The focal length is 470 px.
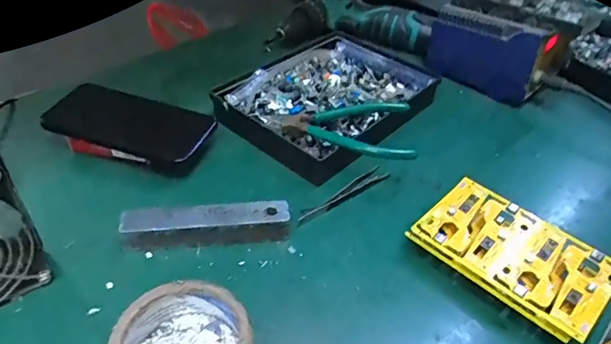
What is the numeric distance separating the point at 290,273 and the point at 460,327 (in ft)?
0.455

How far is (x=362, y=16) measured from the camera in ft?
2.260

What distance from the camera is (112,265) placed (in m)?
0.383

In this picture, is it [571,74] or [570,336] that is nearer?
[570,336]

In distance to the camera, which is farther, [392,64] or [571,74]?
[571,74]

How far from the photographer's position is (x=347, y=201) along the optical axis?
44.2cm

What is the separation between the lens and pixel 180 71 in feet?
1.973

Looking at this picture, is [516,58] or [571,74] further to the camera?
[571,74]

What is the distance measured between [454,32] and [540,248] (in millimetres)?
346

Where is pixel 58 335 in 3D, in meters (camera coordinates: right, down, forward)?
(-0.177, 0.118, 0.337)

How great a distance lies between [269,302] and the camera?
0.368 metres

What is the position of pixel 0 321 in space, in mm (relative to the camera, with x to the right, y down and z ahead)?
(-223, 109, 341)

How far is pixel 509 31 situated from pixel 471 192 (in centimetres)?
25.7

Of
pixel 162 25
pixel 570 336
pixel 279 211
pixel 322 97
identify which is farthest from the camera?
pixel 162 25

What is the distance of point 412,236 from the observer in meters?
0.401

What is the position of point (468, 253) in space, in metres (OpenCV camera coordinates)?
(0.131, 0.066, 0.377)

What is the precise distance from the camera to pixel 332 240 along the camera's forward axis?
0.415 m

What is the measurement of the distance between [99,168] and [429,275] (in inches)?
13.07

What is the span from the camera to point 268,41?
0.671m

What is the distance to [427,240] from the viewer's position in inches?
15.38

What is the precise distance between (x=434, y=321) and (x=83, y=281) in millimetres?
277

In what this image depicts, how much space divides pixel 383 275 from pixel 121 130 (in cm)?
29.5

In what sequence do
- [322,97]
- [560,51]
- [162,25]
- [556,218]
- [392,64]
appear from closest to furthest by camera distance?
[556,218], [322,97], [392,64], [560,51], [162,25]
